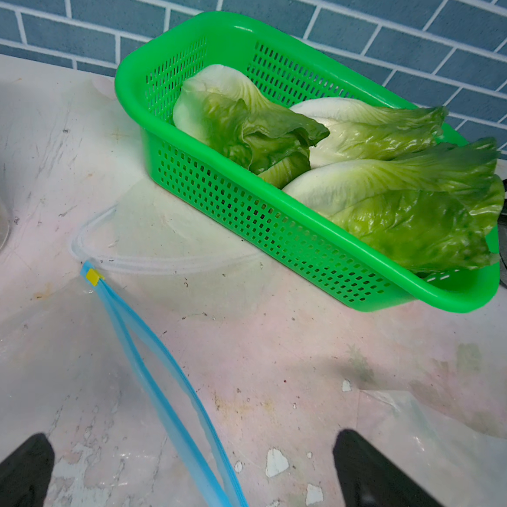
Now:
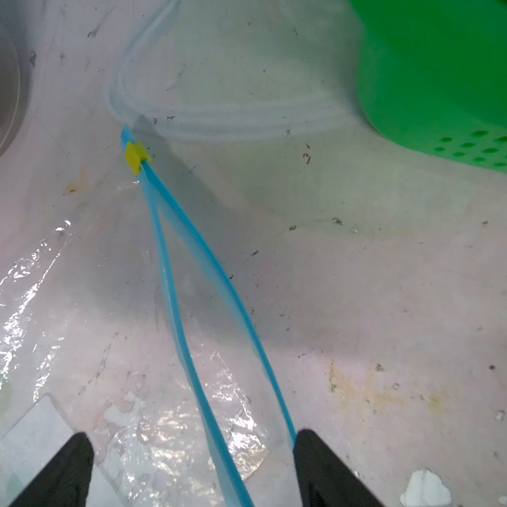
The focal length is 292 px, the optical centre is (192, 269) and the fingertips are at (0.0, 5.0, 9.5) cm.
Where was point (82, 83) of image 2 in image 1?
[52, 237]
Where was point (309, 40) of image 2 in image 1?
[181, 236]
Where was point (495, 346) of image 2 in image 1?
[283, 370]
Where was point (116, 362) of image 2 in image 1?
[67, 420]
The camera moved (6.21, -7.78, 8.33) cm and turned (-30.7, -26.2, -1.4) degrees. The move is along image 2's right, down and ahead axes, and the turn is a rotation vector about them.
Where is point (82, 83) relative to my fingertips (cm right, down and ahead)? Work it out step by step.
Match in image 1: (52, 237)
Lens distortion: small
Without the rotation = (52, 237) rotated by (30.7, 26.2, 1.4) degrees = (187, 60)
Disparity in x = 187 − 82 = 105 px
Pixels from centre = 187 − 192 = -5 px
Depth = (focal length × move right − pixels from centre × move ahead) ÷ disparity = (292 × 6.21 − (-5) × 8.33) ÷ 105 = (1813.32 − (-41.65)) ÷ 105 = 1854.97 ÷ 105 = 17.7 cm
Right of the camera ≈ -6.7 cm
Down from the camera ≈ -10.6 cm
Offset = (right, down, depth) − fingertips = (-6.7, -10.6, 17.7) − (0.0, 5.0, 9.5) = (-6.7, -15.6, 8.2) cm
Would closing now pinch that exact spot? no
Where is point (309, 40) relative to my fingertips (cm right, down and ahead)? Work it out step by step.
Match in image 1: (181, 236)
Lens distortion: small
Without the rotation = (181, 236) rotated by (30.7, 26.2, 1.4) degrees = (347, 30)
Disparity in x = 347 − 309 = 38 px
Pixels from centre = 347 − 192 = 155 px
Depth = (focal length × move right − pixels from centre × move ahead) ÷ disparity = (292 × 6.21 − 155 × 8.33) ÷ 38 = (1813.32 − 1291.15) ÷ 38 = 522.17 ÷ 38 = 13.7 cm
Right of the camera ≈ 5.5 cm
Down from the camera ≈ -10.1 cm
Offset = (right, down, depth) − fingertips = (5.5, -10.1, 13.7) − (0.0, 5.0, 9.5) = (5.5, -15.1, 4.2) cm
Would closing now pinch that exact spot? no
